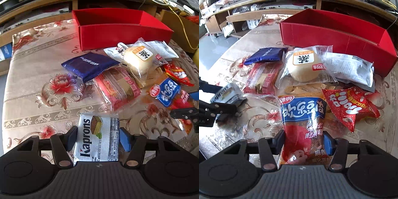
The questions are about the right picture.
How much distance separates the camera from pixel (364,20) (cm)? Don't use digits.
Thirty-three centimetres
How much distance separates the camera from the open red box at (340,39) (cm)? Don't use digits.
Twenty centimetres
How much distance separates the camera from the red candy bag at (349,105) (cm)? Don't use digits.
Sixteen centimetres
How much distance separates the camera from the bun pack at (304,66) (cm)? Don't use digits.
Seventeen centimetres
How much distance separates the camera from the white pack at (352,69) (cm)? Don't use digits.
Eighteen centimetres
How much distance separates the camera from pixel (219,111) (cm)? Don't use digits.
Thirteen centimetres
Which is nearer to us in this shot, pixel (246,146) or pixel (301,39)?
Pixel (246,146)
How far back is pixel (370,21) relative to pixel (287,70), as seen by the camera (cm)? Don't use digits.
Fifteen centimetres
